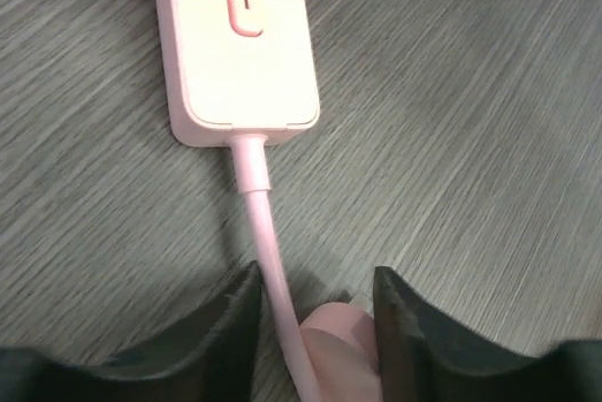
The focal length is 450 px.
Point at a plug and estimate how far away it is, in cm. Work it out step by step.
Pixel: (235, 39)
Edges: (164, 63), (310, 46)
Apparent size = √((310 − 164)² + (63 − 46)²) = 147 px
Physical size ≈ 4.6 cm
Depth = focal length × physical size / apparent size = 450 × 4.6 / 147 = 14.1 cm
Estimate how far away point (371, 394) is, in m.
0.137
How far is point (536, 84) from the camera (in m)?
0.247
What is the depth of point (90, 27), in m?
0.141
